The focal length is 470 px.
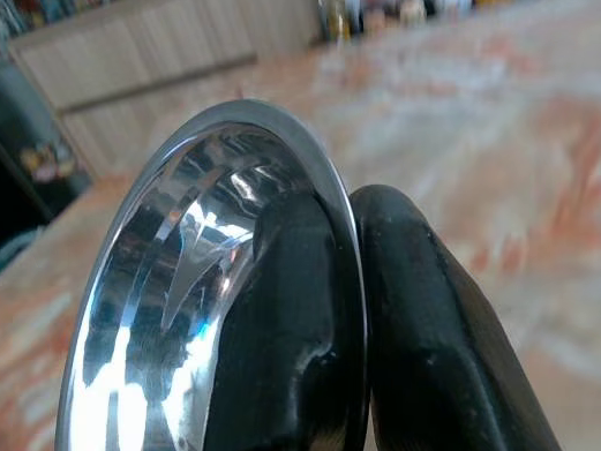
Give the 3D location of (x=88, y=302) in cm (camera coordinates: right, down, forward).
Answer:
(-7.9, 2.9, 17.3)

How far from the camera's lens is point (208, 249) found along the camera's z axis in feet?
0.57

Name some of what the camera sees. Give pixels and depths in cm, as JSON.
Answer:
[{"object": "bowl", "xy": [168, 335], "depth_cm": 17.5}]

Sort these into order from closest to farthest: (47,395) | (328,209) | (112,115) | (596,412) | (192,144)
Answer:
1. (328,209)
2. (192,144)
3. (596,412)
4. (47,395)
5. (112,115)

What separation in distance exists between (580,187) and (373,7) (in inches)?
41.39

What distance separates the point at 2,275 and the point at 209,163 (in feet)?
1.62

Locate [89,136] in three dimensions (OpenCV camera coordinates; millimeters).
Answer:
(-531, -223, 1163)

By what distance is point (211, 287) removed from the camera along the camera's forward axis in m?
0.17

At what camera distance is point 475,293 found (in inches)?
2.70

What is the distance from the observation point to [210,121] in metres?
0.14

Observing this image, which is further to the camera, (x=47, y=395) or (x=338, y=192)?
(x=47, y=395)

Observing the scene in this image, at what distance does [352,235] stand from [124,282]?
0.13 metres

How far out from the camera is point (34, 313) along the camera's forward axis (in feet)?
1.42

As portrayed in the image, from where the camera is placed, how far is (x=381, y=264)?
2.72 inches

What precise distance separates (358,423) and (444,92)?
1.690 feet

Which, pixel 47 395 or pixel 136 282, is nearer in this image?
pixel 136 282

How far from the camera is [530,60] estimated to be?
52.3cm

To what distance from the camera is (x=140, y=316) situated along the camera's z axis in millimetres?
176
